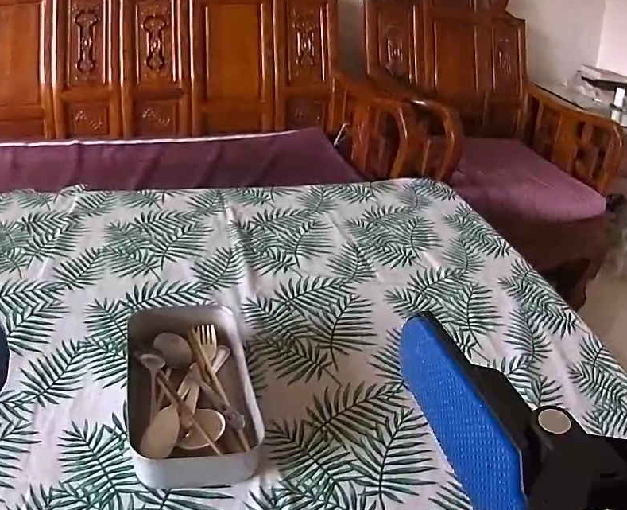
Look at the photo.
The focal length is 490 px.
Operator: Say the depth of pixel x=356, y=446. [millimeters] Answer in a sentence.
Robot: The camera is separated from pixel x=356, y=446 by 486 mm.
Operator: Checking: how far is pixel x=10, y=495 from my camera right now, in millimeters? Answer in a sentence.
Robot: Pixel x=10, y=495 has a depth from the camera of 354 mm.
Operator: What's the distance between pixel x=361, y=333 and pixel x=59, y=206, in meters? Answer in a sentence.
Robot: The actual distance between pixel x=361, y=333 and pixel x=59, y=206 is close to 0.578 m.
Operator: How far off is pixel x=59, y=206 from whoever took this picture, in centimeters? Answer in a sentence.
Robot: The estimated depth of pixel x=59, y=206 from the camera is 79.8 cm.
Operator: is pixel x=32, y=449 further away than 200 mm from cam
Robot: yes
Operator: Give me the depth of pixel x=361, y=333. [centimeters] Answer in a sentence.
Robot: In this image, the depth of pixel x=361, y=333 is roughly 63.6 cm.
